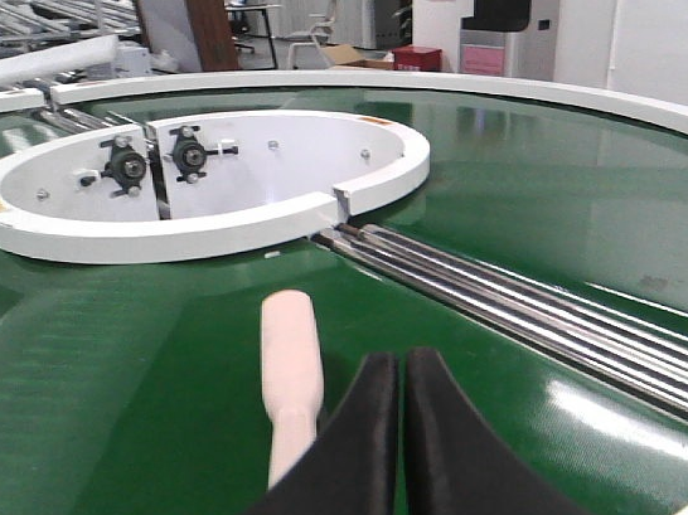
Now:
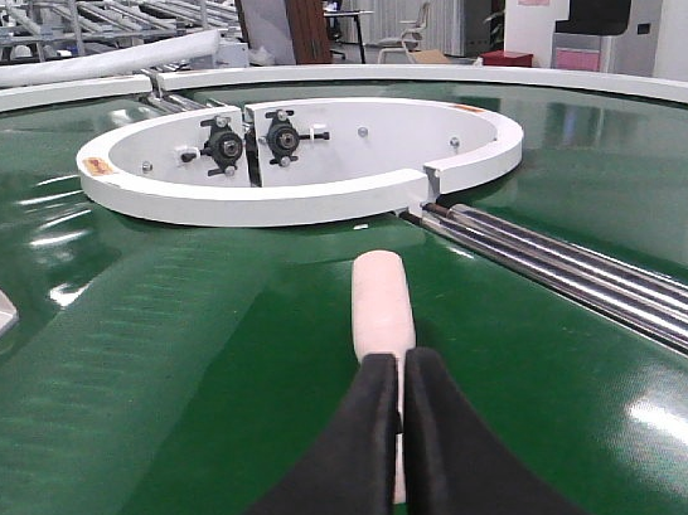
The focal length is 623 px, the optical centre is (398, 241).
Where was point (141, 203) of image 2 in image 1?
[38, 243]
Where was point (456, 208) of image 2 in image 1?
[367, 229]
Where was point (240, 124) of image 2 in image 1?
[142, 142]
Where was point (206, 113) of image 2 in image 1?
[104, 134]
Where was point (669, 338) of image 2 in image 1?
[564, 353]
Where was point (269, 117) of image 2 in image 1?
[173, 134]
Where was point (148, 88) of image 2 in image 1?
[40, 103]
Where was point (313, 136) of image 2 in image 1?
[221, 151]
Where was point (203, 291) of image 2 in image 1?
[108, 337]
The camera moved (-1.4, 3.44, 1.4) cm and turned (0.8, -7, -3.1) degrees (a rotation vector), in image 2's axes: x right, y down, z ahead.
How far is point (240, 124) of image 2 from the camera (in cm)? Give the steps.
Same point in image 1: (142, 142)
Lens distortion: small
Without the rotation = (142, 142) rotated by (-0.8, 7, 3.1) degrees = (233, 144)
Shift in y = 144 − 124 = 20 px
Pixels from centre = 144 − 241 = -97 px
Depth = (focal length × move down − pixels from centre × move ahead) / shift = (623 × 3.44 − (-97) × 1.4) / 20 = (2143.12 − (-135.8)) / 20 = 2278.92 / 20 = 113.9 cm
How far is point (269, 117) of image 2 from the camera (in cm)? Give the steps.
Same point in image 1: (173, 134)
Lens distortion: small
Without the rotation = (173, 134) rotated by (-0.8, 7, 3.1) degrees = (262, 137)
Shift in y = 137 − 117 = 20 px
Pixels from centre = 137 − 241 = -104 px
Depth = (focal length × move down − pixels from centre × move ahead) / shift = (623 × 3.44 − (-104) × 1.4) / 20 = (2143.12 − (-145.6)) / 20 = 2288.72 / 20 = 114.4 cm
